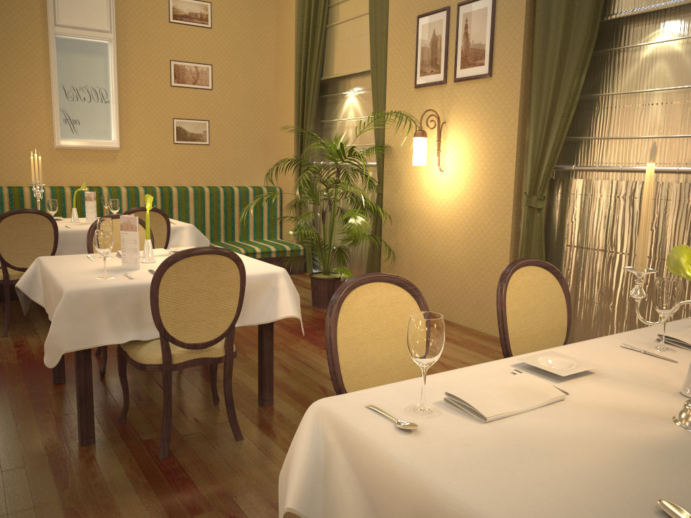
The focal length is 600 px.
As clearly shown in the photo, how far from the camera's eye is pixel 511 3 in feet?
14.4

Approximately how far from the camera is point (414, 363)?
2.07m

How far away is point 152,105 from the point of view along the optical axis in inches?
269

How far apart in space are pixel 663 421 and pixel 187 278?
190 centimetres

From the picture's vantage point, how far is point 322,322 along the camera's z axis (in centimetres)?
506

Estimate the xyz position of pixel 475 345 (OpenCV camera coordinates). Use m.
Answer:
(0.97, 0.65, 4.48)

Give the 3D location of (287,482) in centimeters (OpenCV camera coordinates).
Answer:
(-12, 47, 127)

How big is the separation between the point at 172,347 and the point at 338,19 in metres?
4.96

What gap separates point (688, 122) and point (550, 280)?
6.20 feet

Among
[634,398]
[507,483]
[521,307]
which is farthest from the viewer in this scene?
[521,307]

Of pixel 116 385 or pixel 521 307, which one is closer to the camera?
pixel 521 307

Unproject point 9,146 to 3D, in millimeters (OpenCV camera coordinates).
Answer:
(-3440, -1151, 6132)

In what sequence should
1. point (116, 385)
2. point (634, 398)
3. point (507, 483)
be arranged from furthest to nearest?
point (116, 385), point (634, 398), point (507, 483)

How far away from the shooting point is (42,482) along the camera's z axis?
2456 mm

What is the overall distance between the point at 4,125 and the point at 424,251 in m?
4.43

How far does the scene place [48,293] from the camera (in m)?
2.98

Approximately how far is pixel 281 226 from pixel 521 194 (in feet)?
12.7

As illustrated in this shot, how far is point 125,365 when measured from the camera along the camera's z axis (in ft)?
9.74

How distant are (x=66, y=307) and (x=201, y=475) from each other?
3.04 feet

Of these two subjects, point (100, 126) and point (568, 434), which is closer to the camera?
point (568, 434)

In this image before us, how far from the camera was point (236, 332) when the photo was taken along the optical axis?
4.68 m

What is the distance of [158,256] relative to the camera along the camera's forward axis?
354 centimetres

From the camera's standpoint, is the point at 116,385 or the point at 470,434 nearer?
the point at 470,434
